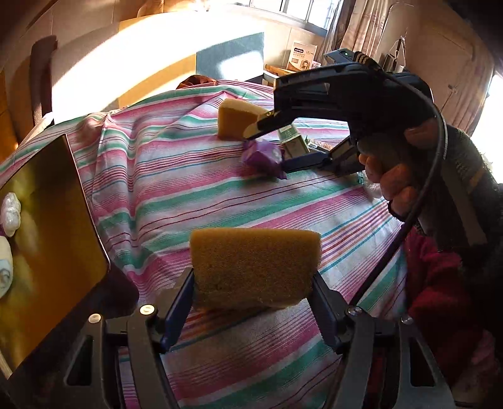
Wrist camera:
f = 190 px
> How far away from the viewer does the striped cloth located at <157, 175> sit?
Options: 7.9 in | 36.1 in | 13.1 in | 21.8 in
7.9 in
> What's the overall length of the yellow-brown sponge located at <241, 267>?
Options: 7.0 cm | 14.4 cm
7.0 cm
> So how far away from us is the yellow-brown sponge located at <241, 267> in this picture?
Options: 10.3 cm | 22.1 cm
10.3 cm
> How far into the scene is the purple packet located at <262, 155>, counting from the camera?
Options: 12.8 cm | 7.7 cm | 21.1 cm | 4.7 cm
21.1 cm
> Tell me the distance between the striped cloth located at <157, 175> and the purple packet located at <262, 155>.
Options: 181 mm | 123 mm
123 mm
